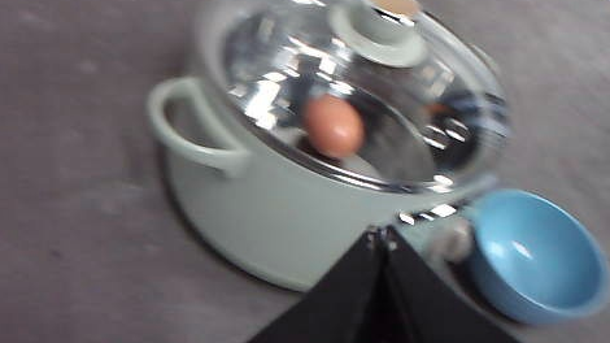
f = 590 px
Input: Which way should the end effector shift to line up with the brown egg, left or right?
Output: left
Input: Estimate how much forward motion is left before the fingertips draw even with the brown egg.
Output: approximately 30.8 cm
